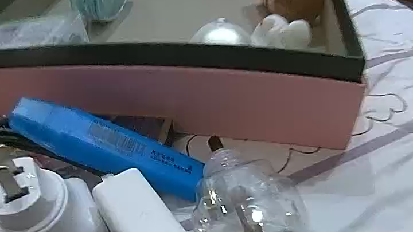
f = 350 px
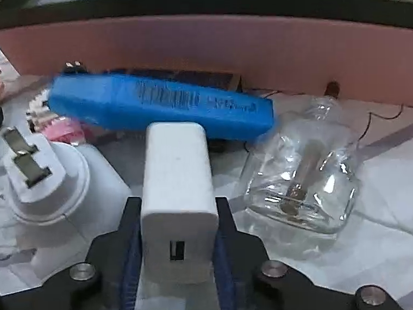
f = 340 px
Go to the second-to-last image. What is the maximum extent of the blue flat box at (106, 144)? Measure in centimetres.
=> approx. 9.9 centimetres
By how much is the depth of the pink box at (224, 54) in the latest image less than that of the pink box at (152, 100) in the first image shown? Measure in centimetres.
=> 3.0 centimetres
